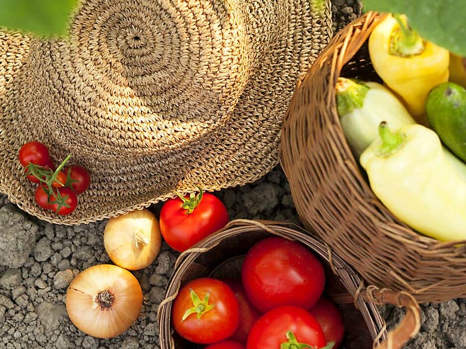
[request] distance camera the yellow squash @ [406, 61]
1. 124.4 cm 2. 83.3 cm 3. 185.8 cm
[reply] 2.
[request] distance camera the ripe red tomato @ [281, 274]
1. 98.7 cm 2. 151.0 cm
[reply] 1.
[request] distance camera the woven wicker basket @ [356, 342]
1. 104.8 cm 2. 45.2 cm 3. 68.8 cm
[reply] 1.
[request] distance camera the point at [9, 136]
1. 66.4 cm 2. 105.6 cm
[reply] 2.
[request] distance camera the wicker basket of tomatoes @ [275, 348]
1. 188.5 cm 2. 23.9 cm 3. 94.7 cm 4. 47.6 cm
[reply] 3.
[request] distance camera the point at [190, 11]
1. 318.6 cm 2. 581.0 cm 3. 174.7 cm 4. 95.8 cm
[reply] 4.
